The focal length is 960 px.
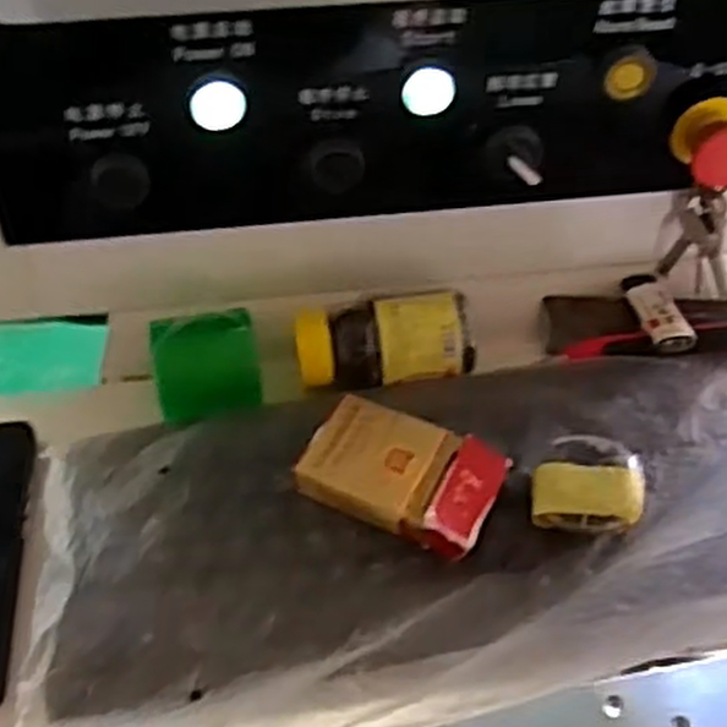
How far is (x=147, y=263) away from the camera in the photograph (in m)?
0.597

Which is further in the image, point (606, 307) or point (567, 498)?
point (606, 307)

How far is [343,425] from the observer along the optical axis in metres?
0.504

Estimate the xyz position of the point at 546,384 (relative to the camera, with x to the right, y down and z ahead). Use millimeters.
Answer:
(106, 12, 557)

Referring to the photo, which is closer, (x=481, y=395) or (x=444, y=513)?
(x=444, y=513)

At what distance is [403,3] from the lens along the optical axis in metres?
0.474

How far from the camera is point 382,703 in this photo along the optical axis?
421 mm

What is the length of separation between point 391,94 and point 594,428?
214 mm

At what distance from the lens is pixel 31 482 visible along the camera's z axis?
537 millimetres

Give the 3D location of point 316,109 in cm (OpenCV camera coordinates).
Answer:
(-2.5, -13.7, 51.5)

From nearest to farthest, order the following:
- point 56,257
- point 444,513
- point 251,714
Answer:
point 251,714, point 444,513, point 56,257

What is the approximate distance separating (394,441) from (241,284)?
18.2 cm

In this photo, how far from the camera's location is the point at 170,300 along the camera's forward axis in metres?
0.607

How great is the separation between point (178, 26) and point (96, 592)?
0.914 feet

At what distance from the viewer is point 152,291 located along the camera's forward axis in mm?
602

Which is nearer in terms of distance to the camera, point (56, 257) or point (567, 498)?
point (567, 498)

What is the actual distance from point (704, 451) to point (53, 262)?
15.22 inches

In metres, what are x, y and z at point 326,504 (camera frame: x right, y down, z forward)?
(-0.019, 0.071, 0.485)

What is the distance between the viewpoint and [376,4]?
1.551 feet

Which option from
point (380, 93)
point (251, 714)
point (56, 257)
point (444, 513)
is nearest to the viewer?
point (251, 714)

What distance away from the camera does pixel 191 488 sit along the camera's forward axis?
0.500m

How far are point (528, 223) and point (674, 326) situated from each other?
11.9 cm

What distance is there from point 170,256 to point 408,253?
0.153 meters
